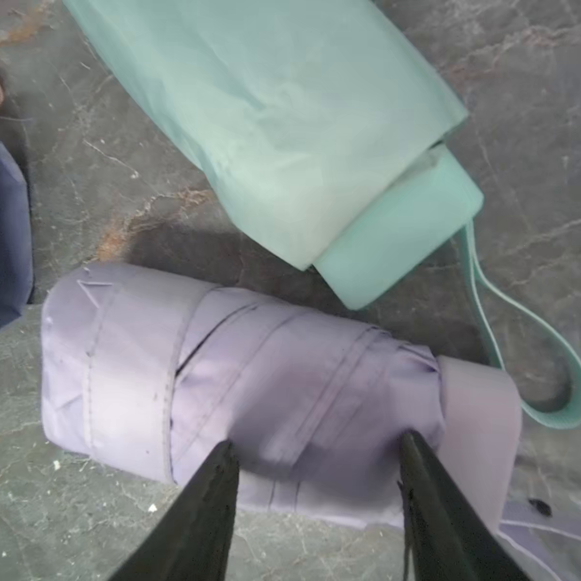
Query: Tell the distance of the fingers tips to the sheathed mint umbrella near [293, 93].
Result: Roughly 10.0 centimeters.
